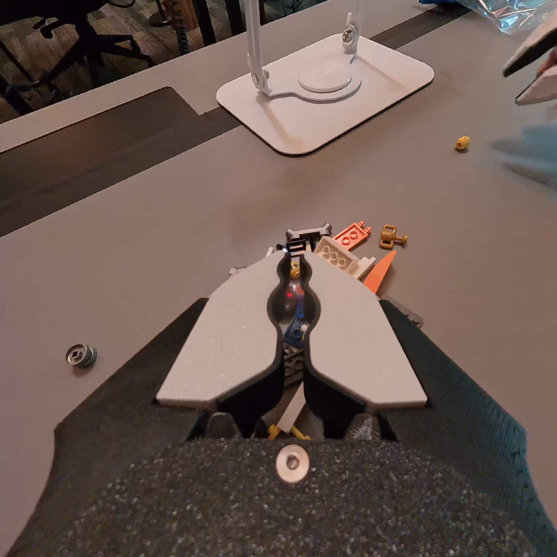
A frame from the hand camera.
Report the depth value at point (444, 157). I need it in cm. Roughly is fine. 25
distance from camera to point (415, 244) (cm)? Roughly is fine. 21
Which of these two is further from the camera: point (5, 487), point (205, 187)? point (205, 187)
